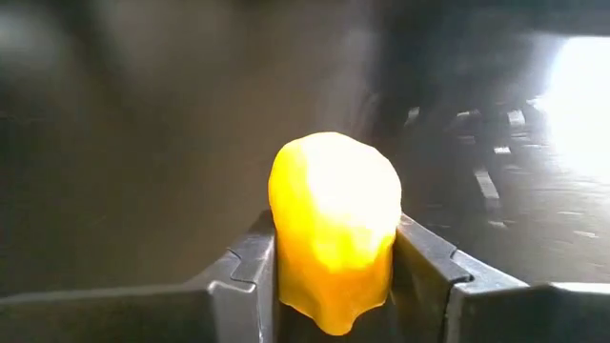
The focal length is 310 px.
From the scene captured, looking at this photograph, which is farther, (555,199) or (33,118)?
(33,118)

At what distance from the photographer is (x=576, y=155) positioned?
0.523 ft

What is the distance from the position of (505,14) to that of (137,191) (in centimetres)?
26.9

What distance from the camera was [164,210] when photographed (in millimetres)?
148

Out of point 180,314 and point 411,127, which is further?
point 411,127

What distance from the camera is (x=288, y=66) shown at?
20.0 cm

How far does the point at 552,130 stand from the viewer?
16.8cm

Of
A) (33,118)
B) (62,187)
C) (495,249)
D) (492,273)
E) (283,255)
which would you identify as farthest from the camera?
(33,118)

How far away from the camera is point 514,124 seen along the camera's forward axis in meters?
0.171

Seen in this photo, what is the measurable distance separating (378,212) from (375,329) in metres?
0.060

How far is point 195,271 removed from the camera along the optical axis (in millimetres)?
133

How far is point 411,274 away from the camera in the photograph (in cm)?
7.9

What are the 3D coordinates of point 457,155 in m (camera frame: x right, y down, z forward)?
(0.077, -0.009, 0.161)

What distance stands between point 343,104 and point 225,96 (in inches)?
2.79

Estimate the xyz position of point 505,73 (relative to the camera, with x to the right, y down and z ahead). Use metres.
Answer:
(0.122, -0.061, 0.192)

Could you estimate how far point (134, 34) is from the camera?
222 millimetres

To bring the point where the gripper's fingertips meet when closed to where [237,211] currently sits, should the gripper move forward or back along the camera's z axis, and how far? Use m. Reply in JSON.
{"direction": "forward", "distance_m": 0.038}

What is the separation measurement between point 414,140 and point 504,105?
62 mm

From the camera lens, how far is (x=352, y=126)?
0.173 m

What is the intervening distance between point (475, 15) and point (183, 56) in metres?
0.209

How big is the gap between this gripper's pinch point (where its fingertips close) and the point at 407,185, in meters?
0.059

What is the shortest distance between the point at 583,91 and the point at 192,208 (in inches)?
9.08

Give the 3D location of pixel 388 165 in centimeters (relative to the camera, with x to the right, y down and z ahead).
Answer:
(2.5, -0.2, 9.8)

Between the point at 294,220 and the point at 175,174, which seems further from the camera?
the point at 175,174

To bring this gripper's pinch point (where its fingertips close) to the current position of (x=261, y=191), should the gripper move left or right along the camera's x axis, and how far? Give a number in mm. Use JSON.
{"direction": "left", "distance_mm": 34}

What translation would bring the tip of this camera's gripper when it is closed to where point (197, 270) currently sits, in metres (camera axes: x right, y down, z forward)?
(-0.058, 0.024, 0.024)

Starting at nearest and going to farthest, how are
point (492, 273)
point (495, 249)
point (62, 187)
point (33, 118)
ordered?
1. point (492, 273)
2. point (495, 249)
3. point (62, 187)
4. point (33, 118)
